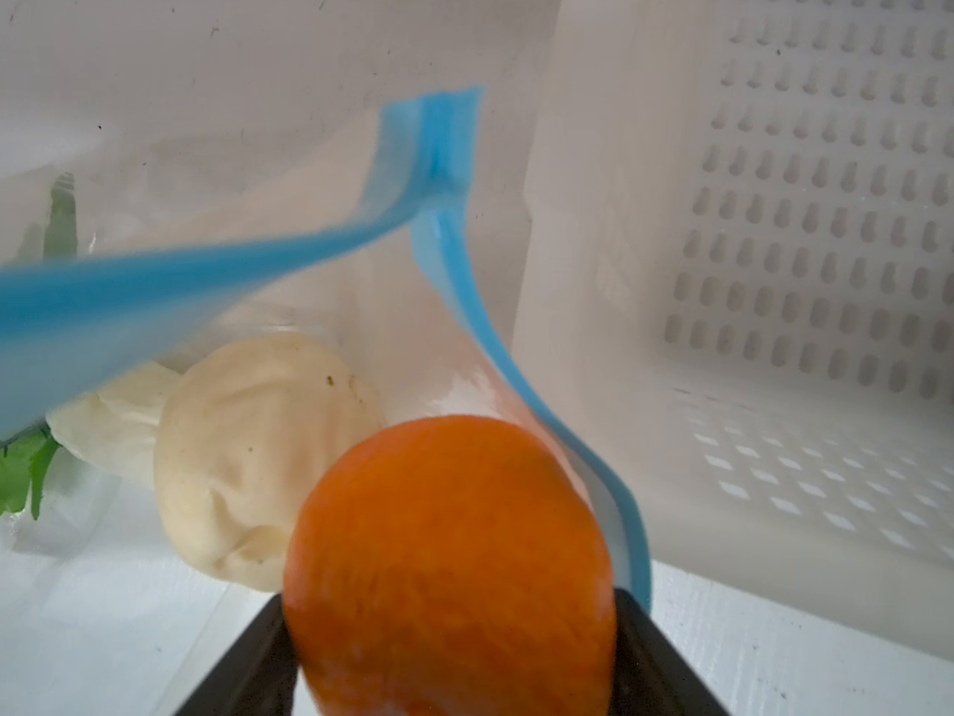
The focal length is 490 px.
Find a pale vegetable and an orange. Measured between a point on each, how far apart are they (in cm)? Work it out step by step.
Pale vegetable: pixel (266, 412), depth ≈ 13.6 cm
Orange: pixel (448, 572), depth ≈ 7.5 cm
Difference in the image plane ≈ 5.2 cm
Depth difference = 13.6 − 7.5 = 6.1 cm
Total distance = √(difference in the image plane² + depth difference²) = √(5.2² + 6.1²) = 8.0 cm
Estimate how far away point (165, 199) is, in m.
0.256
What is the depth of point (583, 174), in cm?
10.9
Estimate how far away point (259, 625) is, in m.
0.082
